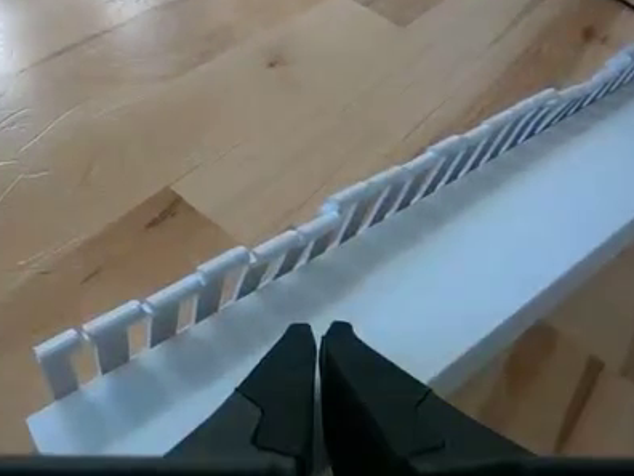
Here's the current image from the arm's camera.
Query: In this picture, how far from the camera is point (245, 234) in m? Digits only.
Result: 0.189
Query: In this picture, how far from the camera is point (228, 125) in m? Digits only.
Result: 0.223
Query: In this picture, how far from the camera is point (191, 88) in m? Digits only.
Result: 0.232
